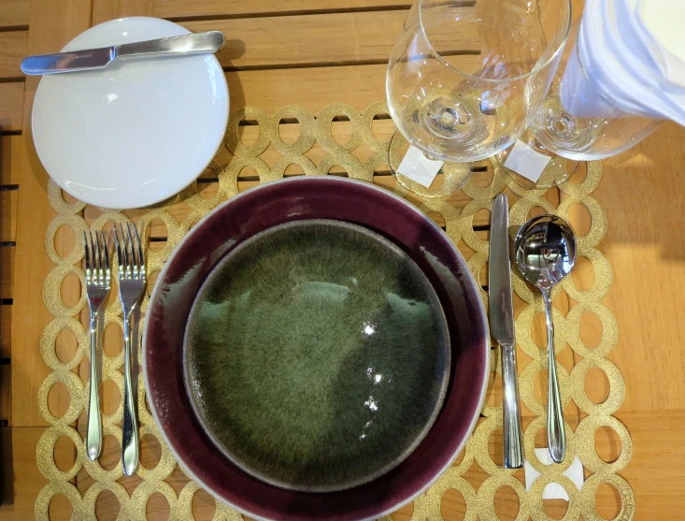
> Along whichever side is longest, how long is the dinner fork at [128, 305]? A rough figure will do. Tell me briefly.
It comes to about 219 millimetres.
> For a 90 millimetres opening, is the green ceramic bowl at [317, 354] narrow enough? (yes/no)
No
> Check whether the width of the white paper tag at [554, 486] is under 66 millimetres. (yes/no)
Yes
